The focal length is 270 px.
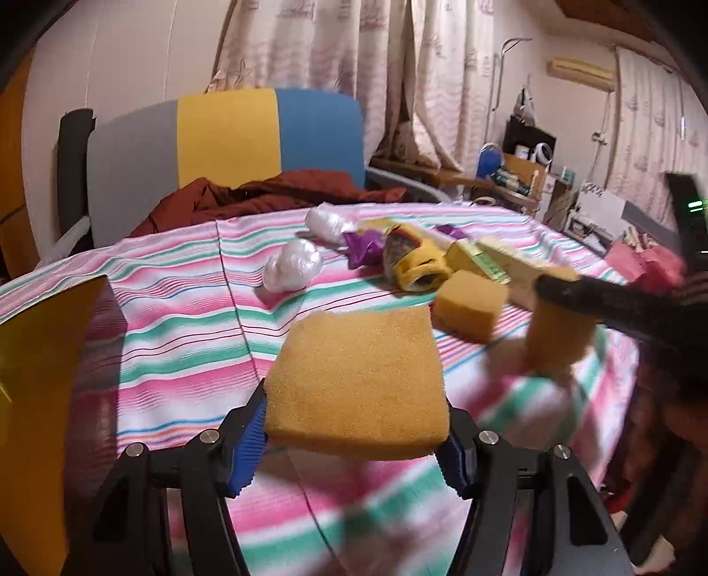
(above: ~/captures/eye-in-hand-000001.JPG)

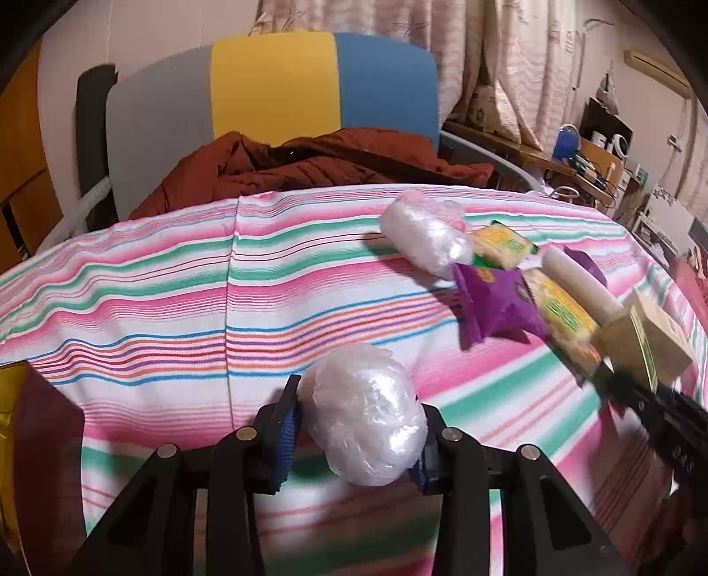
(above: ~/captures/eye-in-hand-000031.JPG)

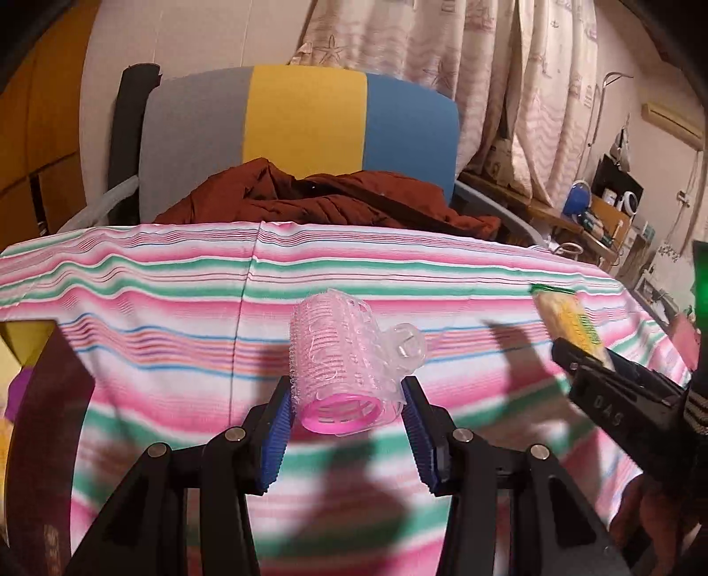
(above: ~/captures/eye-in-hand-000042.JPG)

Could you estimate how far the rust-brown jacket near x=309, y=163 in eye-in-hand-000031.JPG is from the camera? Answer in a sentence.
It's roughly 37.0 centimeters from the lens.

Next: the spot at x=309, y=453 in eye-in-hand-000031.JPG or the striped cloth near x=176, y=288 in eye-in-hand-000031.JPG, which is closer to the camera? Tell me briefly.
Should be the spot at x=309, y=453 in eye-in-hand-000031.JPG.

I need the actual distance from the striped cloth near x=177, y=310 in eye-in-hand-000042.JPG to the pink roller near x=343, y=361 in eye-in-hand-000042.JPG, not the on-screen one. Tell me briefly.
About 15.0 centimeters, straight-line.

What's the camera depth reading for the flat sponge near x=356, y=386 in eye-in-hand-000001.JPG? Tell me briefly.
About 9.8 centimeters.

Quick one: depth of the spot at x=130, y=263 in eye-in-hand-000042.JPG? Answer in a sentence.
The spot at x=130, y=263 in eye-in-hand-000042.JPG sits about 21.2 centimeters away.

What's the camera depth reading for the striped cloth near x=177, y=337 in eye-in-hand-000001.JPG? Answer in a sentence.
That's 18.1 centimeters.

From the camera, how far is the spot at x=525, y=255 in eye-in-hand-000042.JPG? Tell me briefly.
Roughly 39.8 centimeters.

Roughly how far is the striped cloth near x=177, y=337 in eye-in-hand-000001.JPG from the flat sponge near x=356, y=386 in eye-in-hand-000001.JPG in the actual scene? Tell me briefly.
approx 15.9 centimeters

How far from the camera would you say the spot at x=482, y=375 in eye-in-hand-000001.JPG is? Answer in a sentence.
I'd say 17.6 centimeters.

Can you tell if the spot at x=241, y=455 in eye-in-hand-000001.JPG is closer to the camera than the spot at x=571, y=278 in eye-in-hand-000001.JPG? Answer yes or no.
Yes

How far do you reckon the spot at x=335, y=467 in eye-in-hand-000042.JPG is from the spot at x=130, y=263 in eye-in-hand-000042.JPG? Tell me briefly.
About 27.0 centimeters, straight-line.

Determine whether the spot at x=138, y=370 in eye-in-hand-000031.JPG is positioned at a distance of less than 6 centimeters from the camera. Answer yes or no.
No

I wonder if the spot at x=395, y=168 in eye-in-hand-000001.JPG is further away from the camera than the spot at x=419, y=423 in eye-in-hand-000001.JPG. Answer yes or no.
Yes

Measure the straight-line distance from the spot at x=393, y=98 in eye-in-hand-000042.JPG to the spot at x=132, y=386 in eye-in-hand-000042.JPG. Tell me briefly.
About 99.4 centimeters, straight-line.

